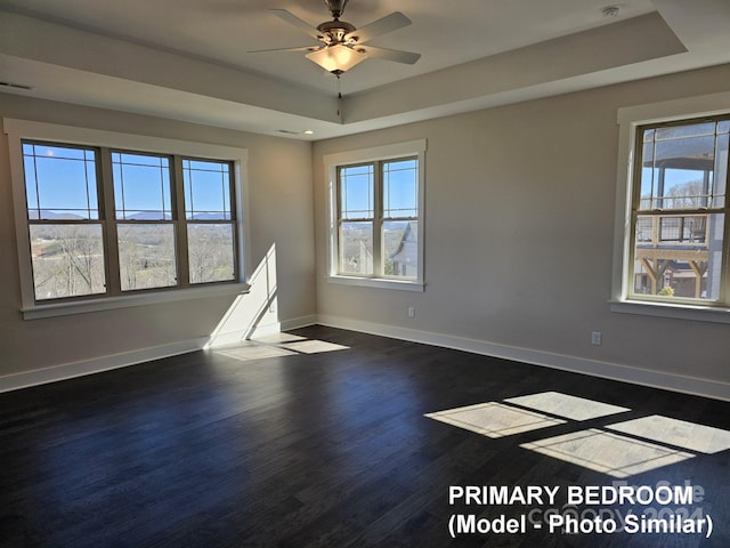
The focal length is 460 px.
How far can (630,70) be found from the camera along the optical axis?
3.68 metres

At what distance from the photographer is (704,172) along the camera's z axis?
3.80 meters

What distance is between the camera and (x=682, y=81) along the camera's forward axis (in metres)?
3.75

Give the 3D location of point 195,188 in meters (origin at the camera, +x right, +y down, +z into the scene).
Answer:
(-2.02, -1.01, 5.49)

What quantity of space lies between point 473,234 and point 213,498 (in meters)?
3.72

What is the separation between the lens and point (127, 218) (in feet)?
16.1

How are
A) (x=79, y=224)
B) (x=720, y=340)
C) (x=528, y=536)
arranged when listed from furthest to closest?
(x=79, y=224), (x=720, y=340), (x=528, y=536)

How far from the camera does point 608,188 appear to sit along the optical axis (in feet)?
13.7

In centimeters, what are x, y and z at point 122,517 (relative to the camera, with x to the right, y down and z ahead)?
(-122, 122, 231)

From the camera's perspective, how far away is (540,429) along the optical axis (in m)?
3.23

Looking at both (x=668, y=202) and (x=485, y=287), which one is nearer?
(x=668, y=202)

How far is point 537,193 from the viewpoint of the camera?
460 centimetres

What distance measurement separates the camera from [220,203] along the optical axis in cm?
574

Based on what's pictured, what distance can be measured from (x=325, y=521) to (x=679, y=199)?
12.4 ft

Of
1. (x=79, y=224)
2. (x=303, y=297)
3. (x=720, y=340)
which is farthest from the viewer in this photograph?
(x=303, y=297)

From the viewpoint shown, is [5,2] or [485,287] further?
[485,287]

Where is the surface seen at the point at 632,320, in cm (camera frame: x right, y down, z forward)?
(240, 41, 413)

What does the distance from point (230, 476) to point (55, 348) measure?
9.35ft

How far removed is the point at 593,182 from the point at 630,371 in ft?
5.76

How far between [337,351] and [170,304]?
1974 mm

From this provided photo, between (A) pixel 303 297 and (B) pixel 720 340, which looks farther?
(A) pixel 303 297

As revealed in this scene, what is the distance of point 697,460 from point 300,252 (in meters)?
5.06

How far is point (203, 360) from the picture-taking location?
16.6ft
